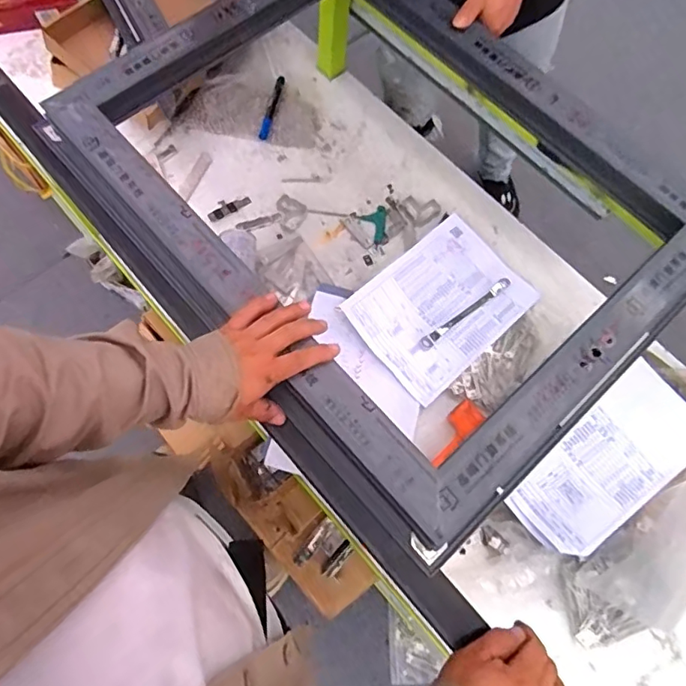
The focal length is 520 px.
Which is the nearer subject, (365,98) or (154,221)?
(154,221)

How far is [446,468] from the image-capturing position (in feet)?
1.756

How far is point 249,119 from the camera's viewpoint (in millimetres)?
999

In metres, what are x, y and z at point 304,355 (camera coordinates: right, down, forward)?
(-0.040, 0.012, 0.539)

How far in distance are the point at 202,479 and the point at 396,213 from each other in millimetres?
733

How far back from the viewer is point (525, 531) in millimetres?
746

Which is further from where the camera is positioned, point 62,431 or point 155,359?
point 155,359

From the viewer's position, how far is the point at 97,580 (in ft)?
0.941

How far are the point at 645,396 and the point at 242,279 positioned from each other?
621 mm

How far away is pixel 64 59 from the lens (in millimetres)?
950

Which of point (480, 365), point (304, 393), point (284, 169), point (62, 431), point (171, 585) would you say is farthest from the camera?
point (284, 169)

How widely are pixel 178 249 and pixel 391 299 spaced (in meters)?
0.382

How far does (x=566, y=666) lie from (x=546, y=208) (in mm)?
1279

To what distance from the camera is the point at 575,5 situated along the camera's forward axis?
6.286 ft

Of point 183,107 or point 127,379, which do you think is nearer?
point 127,379

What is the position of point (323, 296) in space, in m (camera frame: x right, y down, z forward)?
(-0.034, -0.079, 0.879)

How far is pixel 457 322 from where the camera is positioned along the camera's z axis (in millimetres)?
866

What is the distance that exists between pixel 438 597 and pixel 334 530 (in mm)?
547

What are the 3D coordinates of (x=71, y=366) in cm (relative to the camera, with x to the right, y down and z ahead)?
(-20.9, 1.7, 39.6)

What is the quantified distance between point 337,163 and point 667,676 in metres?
0.961

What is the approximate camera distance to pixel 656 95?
1912 millimetres

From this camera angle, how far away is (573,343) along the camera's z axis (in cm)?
57.7

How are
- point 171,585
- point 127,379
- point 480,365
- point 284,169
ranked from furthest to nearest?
point 284,169
point 480,365
point 127,379
point 171,585
